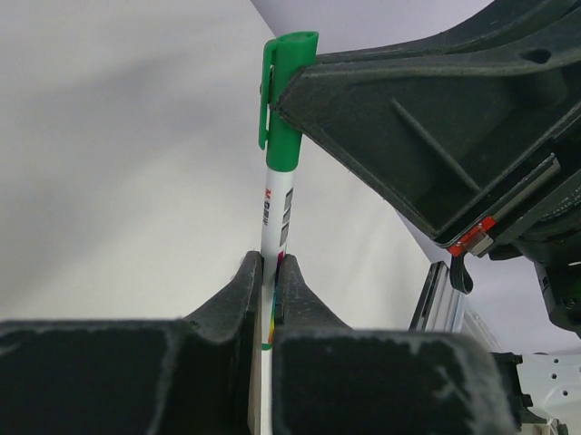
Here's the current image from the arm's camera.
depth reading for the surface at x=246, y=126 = 486 mm
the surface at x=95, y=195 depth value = 315 mm
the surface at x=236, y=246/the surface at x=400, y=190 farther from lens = the surface at x=236, y=246
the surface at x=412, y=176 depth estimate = 120 mm
